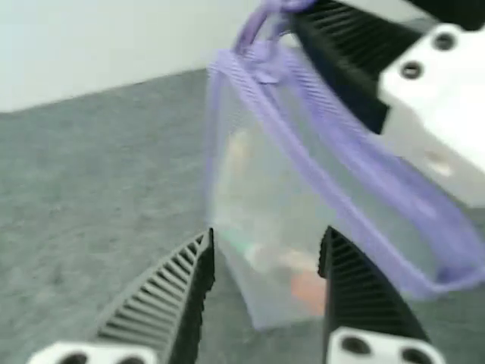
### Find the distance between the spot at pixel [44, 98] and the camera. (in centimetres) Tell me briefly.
About 44.8 centimeters.

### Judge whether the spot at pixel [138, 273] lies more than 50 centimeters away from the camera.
nope

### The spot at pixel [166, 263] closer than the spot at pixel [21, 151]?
yep

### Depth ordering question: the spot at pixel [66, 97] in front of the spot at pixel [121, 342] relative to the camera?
nope

